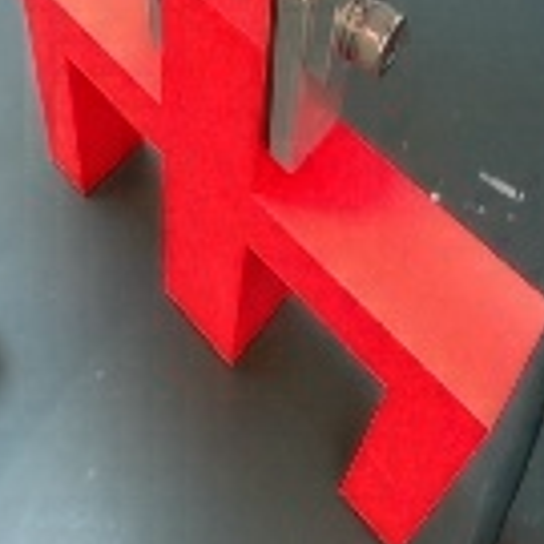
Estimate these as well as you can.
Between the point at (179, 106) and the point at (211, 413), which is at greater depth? I think the point at (211, 413).
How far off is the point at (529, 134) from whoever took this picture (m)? It's roughly 0.264 m from the lens.
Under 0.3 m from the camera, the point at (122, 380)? yes
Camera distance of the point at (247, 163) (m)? Approximately 0.146 m.
